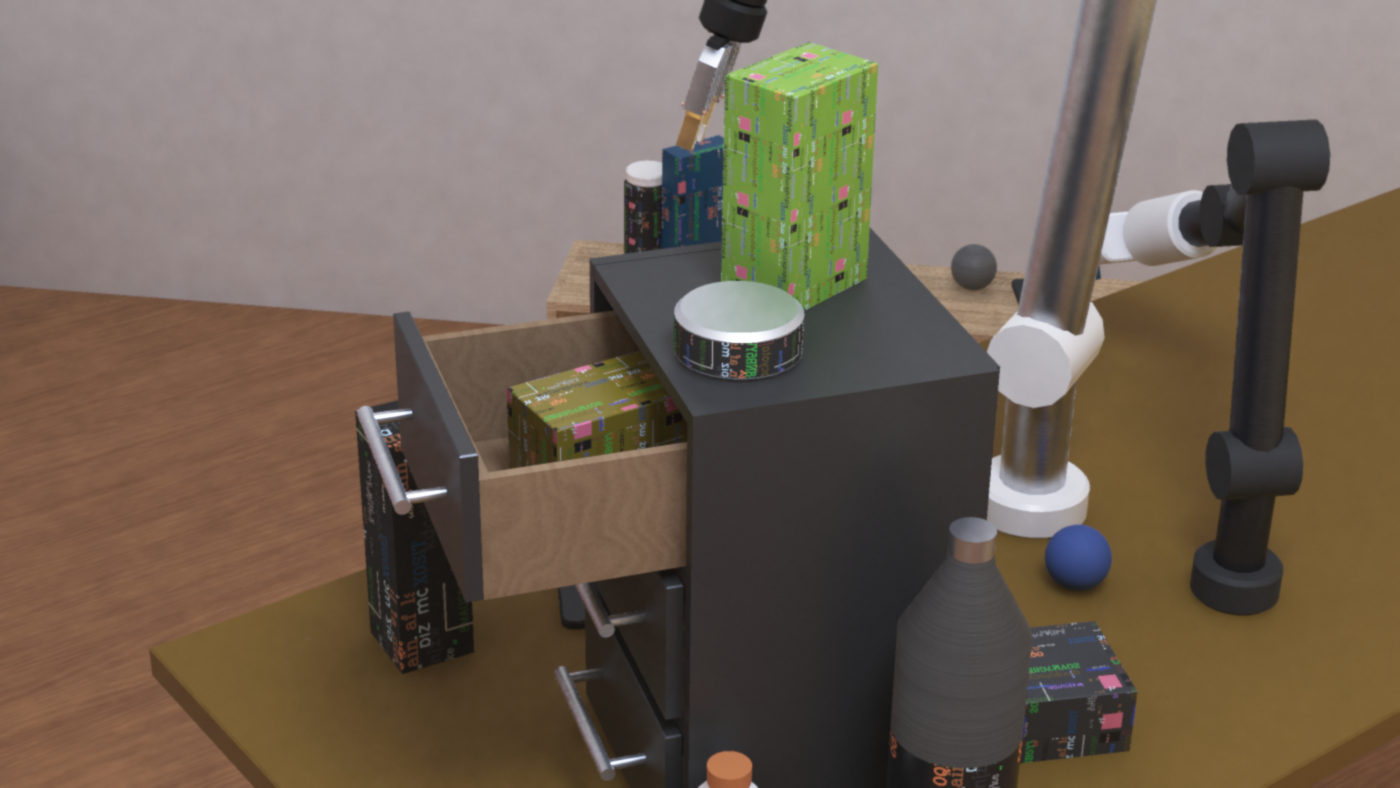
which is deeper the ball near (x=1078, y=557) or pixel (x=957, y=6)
pixel (x=957, y=6)
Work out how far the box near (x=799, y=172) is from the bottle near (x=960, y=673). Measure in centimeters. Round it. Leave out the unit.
34
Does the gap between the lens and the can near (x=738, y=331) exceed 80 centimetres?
Yes.
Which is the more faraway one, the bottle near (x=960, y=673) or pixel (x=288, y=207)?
pixel (x=288, y=207)
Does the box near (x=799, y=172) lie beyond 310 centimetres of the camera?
No.
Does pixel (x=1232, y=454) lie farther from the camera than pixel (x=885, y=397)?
Yes.
